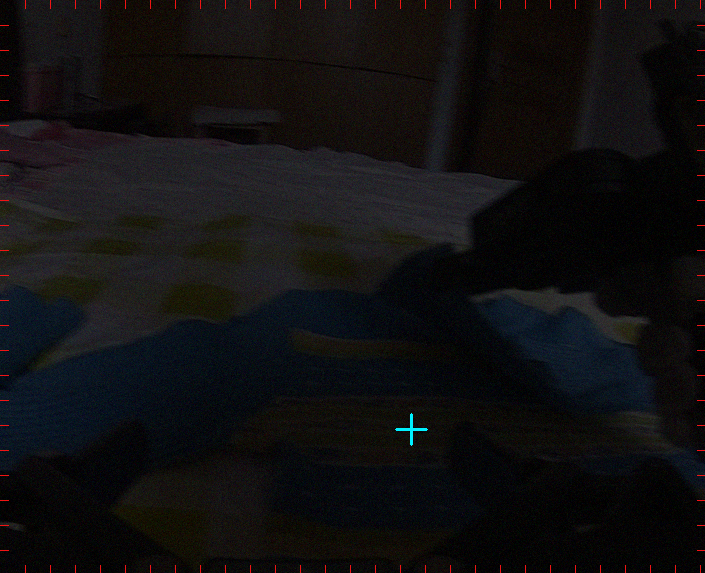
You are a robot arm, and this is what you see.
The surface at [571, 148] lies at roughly two hundred ninety-eight centimetres from the camera.
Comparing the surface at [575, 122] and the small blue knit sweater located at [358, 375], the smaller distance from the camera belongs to the small blue knit sweater located at [358, 375].
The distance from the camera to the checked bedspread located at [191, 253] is forty-five centimetres.
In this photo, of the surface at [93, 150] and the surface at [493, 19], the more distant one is the surface at [493, 19].
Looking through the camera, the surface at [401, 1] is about two hundred four centimetres away.
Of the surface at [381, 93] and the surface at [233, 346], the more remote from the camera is the surface at [381, 93].
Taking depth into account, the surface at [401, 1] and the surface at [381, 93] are forty-nine centimetres apart.
